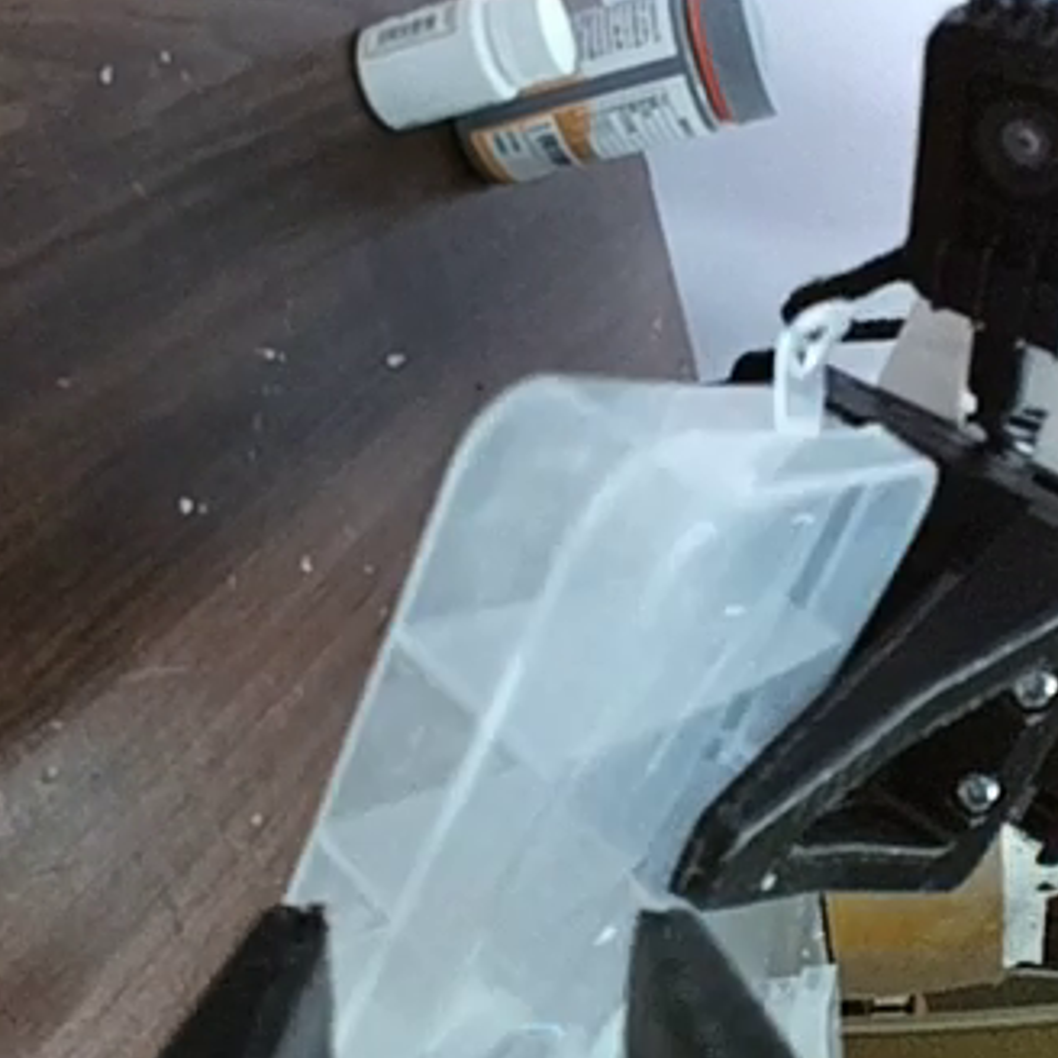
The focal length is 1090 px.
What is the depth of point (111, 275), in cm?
20.4
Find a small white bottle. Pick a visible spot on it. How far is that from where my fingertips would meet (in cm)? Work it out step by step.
Where the fingertips would meet: at (483, 960), depth: about 9.3 cm
Small white bottle: at (446, 59), depth: about 29.8 cm
Ahead = object depth - fingertip depth = 29.8 - 9.3 = 20.5 cm
Right of the fingertips: about -0.8 cm
Down from the fingertips: about -14.9 cm
Total distance = sqrt(ahead^2 + right^2 + down^2) = sqrt(20.5^2 + (-0.8)^2 + (-14.9)^2) = 25.4 cm
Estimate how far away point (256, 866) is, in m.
0.213
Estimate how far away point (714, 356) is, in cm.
71.6
